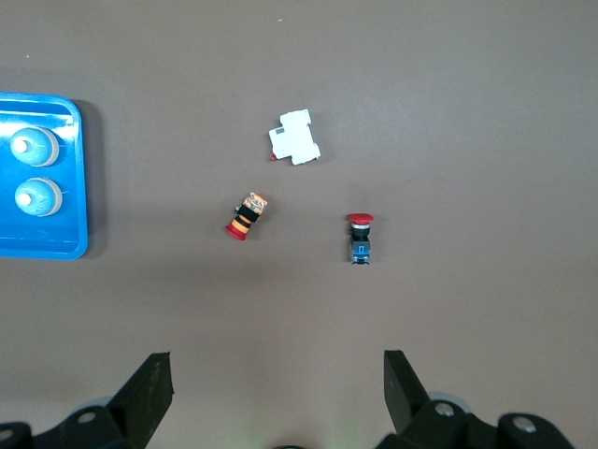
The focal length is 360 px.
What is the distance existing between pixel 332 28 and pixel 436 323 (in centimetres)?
51.8

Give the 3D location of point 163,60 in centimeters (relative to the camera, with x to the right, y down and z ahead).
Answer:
(-21.7, -26.1, 56.7)

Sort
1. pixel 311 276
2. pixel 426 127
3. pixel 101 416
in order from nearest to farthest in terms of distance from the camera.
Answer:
pixel 101 416, pixel 426 127, pixel 311 276

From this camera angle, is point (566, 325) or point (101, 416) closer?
point (101, 416)

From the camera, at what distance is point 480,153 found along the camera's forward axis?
1.902 feet

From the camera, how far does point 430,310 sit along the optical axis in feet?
2.071

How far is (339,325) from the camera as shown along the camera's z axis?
2.105ft

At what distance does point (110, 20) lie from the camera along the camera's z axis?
0.558 m

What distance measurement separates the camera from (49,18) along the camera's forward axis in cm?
56.0

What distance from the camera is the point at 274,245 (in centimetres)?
61.7

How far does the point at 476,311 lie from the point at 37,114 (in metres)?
0.808

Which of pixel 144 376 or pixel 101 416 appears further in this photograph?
pixel 144 376

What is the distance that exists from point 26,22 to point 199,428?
755mm

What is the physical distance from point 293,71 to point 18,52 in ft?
1.440

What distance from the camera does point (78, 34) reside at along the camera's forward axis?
0.563m

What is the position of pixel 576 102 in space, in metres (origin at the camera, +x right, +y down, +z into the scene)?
(0.430, -0.193, 0.561)

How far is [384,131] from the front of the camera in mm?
577

